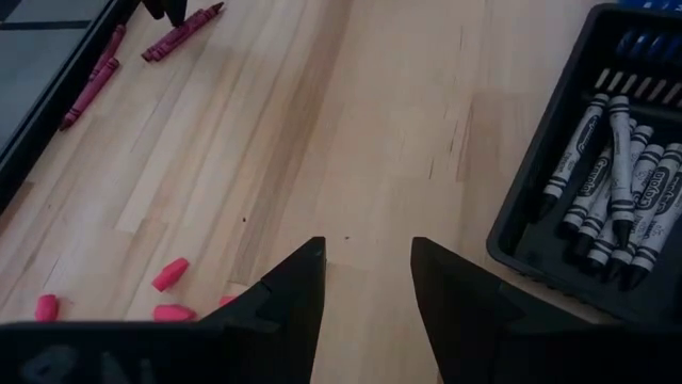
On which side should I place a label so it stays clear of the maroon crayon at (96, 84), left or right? right
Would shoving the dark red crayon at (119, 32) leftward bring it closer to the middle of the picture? no
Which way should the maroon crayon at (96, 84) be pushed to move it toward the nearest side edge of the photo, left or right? left
